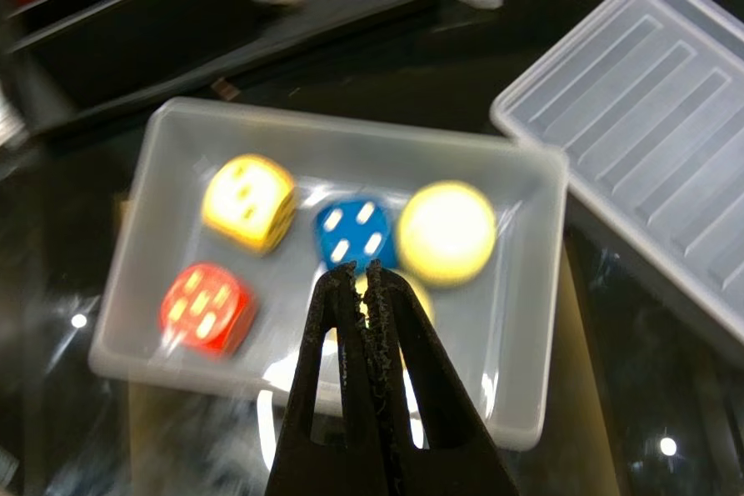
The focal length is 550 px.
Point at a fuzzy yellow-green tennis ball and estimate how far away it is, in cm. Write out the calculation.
Position in the image: (446, 226)
Edge pixels: (446, 181), (446, 286)
Size in the image = 286 - 181 = 105 px
True size ≈ 6.7 cm
Distance from the camera = focal length · true size / size in the image = 550 · 6.7 / 105 = 35.1 cm
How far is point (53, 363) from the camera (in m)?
0.41
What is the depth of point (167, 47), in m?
0.40
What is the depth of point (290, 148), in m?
0.37
